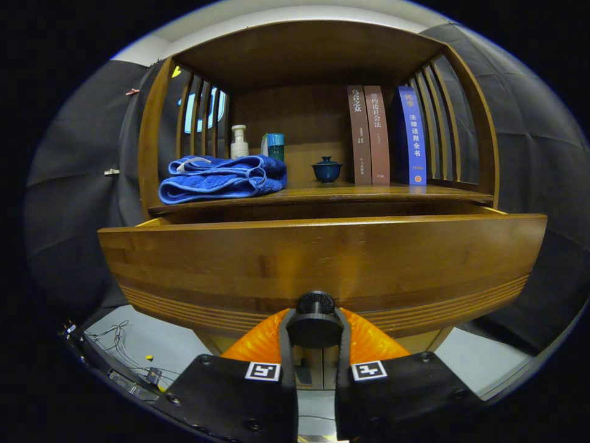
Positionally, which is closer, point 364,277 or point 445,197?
point 364,277

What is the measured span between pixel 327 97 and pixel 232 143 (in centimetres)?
31.9

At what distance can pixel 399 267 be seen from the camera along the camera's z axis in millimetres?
130

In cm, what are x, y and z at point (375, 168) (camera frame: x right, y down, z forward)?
(16.4, -12.7, 38.0)

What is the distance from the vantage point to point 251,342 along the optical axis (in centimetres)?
9.4

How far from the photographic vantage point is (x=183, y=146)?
33.8 cm

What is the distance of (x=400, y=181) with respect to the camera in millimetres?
417

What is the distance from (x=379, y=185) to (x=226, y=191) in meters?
0.27

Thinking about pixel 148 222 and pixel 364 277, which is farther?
pixel 148 222

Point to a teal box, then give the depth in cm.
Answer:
[273, 146], 42.7 cm

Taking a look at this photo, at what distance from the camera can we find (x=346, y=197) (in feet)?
0.72

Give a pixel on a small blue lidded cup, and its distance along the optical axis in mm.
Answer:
(327, 170), 437 mm

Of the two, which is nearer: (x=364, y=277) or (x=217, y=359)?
(x=217, y=359)

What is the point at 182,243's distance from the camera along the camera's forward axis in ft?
0.49

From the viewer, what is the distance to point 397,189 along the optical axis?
26.7 cm

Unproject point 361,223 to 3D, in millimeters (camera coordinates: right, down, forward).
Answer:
(43, 1, 127)

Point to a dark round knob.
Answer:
(315, 303)

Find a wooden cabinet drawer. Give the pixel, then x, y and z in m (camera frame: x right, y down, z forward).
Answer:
(318, 258), at (0.016, 0.029, 0.136)

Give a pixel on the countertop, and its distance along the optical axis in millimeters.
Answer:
[349, 194], 223 millimeters

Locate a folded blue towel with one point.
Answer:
(223, 178)

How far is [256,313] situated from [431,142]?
489mm

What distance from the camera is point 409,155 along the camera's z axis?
34.2 cm

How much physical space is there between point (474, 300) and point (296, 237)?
0.640 ft
